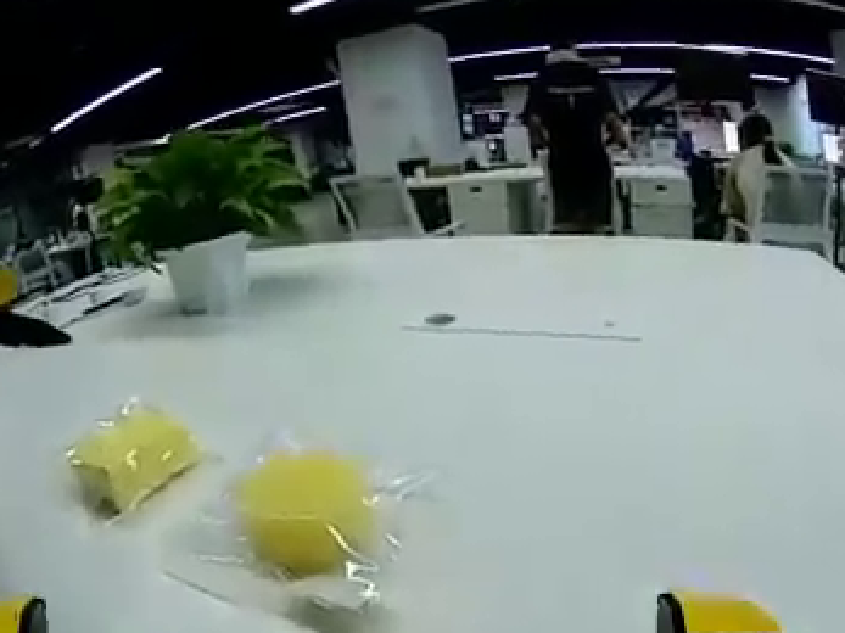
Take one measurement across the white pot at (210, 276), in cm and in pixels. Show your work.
Actual size ≈ 13.5 cm
Opposite edges: (173, 289), (246, 268)
Size in the image = √((246 − 173)² + (289 − 268)²) = 76 px
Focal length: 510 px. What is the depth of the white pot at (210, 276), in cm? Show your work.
Depth = focal length × actual size ÷ size in the image = 510 × 13.5 ÷ 76 = 90.6 cm
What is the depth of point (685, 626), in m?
0.076
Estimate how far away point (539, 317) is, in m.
0.605
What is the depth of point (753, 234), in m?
1.795
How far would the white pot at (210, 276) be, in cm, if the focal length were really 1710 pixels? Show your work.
Depth = focal length × actual size ÷ size in the image = 1710 × 13.5 ÷ 76 = 303.8 cm
